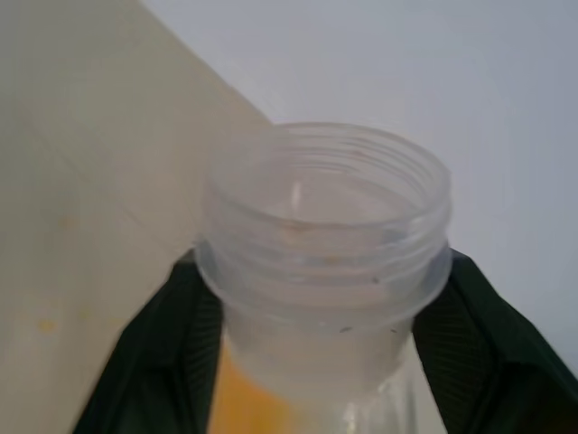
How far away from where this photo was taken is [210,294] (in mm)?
72

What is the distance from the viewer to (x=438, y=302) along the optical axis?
0.237 ft

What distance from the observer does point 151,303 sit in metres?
0.069

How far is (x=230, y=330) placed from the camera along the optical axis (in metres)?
0.077

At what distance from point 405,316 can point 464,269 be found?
0.050 ft

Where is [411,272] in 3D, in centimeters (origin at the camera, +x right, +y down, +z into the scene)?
(2.7, 1.2, 7.6)

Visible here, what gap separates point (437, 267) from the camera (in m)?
0.070

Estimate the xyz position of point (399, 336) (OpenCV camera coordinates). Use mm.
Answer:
(25, 26, 77)

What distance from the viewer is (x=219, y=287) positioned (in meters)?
0.073

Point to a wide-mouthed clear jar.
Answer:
(325, 272)

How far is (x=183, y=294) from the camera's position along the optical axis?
6.9 centimetres

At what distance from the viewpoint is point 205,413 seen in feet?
0.243
